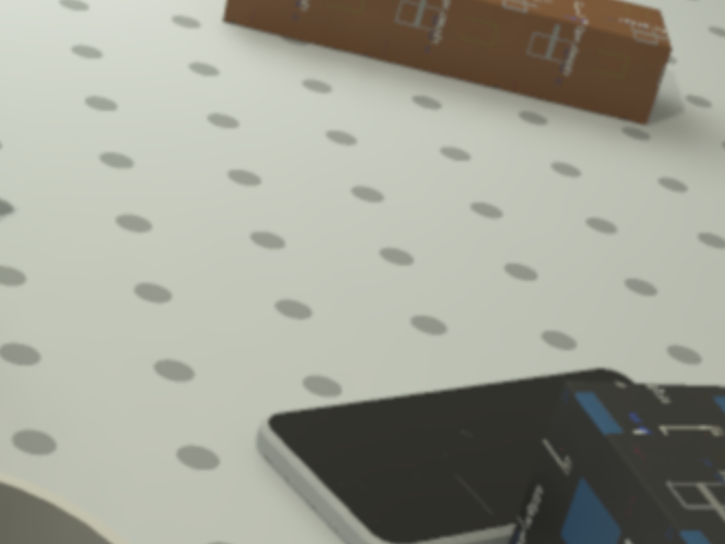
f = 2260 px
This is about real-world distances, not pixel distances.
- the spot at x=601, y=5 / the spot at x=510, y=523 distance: 37.6 cm
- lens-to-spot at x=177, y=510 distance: 59.8 cm
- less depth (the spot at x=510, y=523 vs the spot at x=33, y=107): the spot at x=510, y=523
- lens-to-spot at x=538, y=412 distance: 67.8 cm
